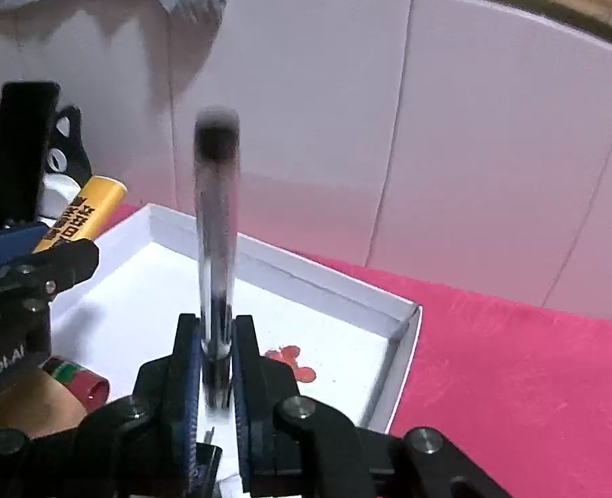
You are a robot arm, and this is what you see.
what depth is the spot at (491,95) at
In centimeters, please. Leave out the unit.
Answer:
28.5
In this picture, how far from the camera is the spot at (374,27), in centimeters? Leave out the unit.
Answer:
27.7
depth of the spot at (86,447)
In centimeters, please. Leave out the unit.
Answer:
6.2
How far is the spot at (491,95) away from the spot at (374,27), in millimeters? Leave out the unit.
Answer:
105
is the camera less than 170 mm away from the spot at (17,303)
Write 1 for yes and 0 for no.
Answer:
1
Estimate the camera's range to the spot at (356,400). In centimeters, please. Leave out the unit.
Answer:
27.8
